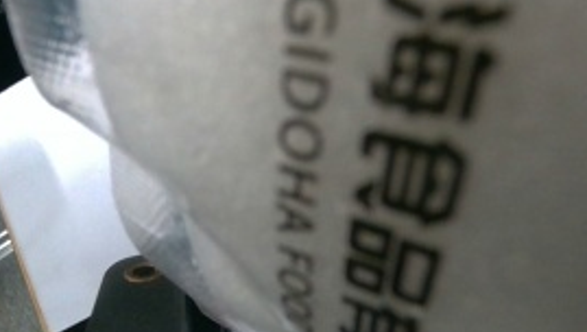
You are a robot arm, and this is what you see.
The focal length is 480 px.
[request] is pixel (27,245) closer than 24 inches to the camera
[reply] yes
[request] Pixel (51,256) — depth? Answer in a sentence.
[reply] That's 10.1 inches.
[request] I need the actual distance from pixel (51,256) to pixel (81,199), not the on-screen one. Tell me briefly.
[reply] Roughly 1.5 inches in a straight line.
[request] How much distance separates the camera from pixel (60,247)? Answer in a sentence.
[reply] Its depth is about 10.2 inches.
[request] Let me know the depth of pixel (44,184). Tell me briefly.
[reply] 11.5 inches.
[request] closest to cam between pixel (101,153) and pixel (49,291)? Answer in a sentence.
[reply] The closer one is pixel (49,291).
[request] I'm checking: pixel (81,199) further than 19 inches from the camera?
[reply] no
